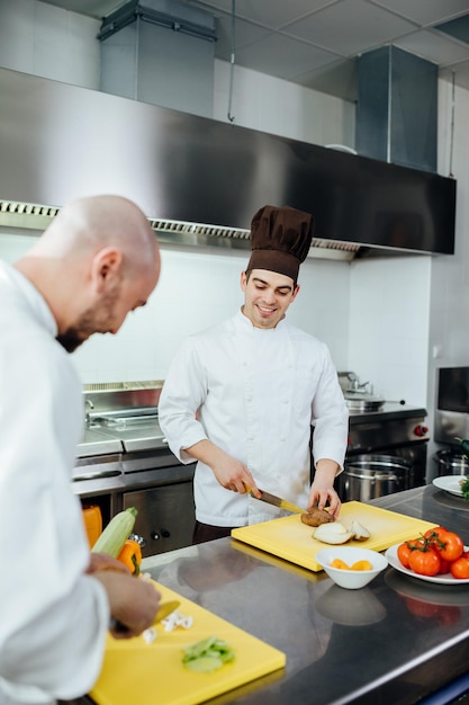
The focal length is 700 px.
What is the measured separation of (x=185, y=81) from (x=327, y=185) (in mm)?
931

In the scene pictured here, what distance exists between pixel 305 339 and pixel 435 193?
2.20 meters

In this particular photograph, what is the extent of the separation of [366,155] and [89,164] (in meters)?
2.08

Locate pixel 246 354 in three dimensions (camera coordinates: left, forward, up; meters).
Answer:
(-0.04, 2.48, -0.01)

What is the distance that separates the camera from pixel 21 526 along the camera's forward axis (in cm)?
77

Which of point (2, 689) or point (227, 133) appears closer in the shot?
point (2, 689)

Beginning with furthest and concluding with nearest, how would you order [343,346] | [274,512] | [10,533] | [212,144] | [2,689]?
[343,346] > [212,144] > [274,512] > [2,689] > [10,533]

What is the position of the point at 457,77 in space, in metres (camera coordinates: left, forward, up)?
(-1.46, 4.61, 1.81)

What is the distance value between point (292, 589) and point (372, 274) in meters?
3.50

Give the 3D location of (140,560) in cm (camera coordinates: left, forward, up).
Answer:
(21, 155, -46)

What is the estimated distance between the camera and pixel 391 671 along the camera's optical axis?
3.93 feet

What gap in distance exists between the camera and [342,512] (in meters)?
2.10

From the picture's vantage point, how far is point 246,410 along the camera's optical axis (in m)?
2.43

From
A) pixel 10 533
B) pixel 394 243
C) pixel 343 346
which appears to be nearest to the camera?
pixel 10 533

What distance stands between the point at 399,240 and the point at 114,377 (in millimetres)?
1859

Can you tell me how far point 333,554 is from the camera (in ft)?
5.39

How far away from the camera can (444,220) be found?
437cm

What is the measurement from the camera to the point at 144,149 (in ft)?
10.3

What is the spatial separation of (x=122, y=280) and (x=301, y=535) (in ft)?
3.71

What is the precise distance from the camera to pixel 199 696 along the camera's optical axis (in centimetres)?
110

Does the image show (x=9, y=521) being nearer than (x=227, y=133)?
Yes

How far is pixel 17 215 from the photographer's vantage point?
10.4 feet

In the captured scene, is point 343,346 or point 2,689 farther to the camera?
point 343,346
